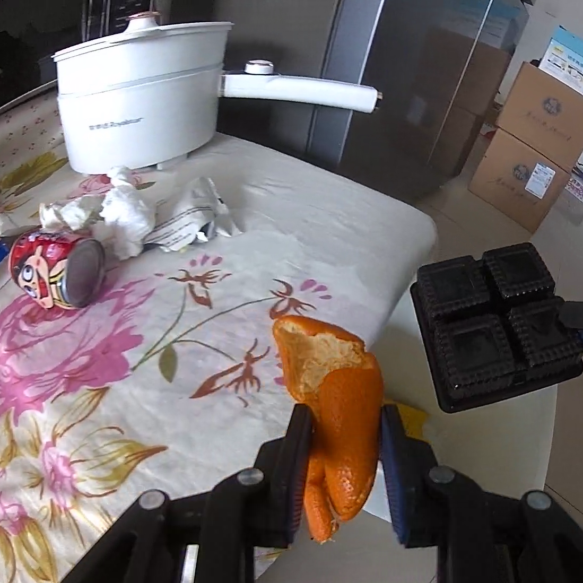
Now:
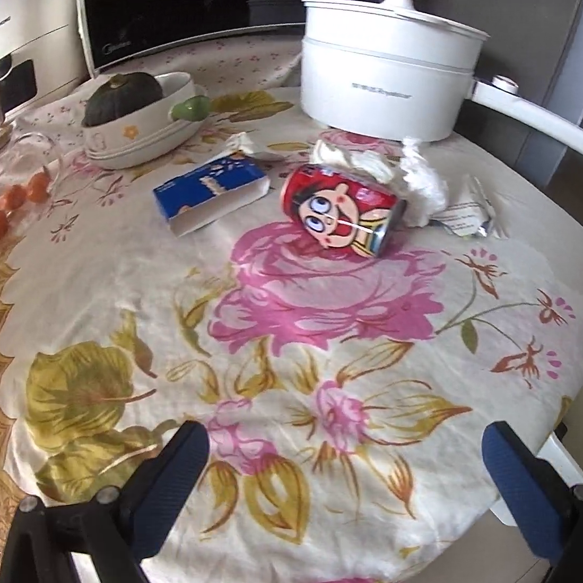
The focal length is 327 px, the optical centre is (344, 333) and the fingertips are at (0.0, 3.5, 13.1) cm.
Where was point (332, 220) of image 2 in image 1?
[36, 285]
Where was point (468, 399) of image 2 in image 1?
[162, 437]
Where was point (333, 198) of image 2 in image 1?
[34, 262]
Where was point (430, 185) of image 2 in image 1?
[124, 211]
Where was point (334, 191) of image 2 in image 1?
[35, 255]
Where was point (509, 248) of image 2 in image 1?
[242, 243]
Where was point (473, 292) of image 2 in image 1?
[181, 309]
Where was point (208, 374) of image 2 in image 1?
out of view
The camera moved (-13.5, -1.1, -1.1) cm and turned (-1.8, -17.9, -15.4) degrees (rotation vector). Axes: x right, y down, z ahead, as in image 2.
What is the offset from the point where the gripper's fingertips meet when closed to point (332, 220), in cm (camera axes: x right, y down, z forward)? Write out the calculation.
In image 1: (36, 285)
Lens distortion: too large to triangulate
Depth ≈ 21.4 cm
Right of the camera ≈ -0.8 cm
Down from the camera ≈ -7.7 cm
From the fingertips = (right, down, depth) − fingertips = (-0.8, -7.7, 21.4) − (0.0, 3.5, 13.1) = (-0.8, -11.2, 8.3) cm
Between the fingers? no
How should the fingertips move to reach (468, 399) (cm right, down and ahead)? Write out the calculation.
In image 1: (162, 437)
Lens distortion: too large to triangulate
Depth ≈ 18.8 cm
Right of the camera ≈ 7.6 cm
Down from the camera ≈ 4.1 cm
From the fingertips = (right, down, depth) − fingertips = (7.6, 4.1, 18.8) − (0.0, 3.5, 13.1) = (7.6, 0.6, 5.7) cm
Between the fingers? no
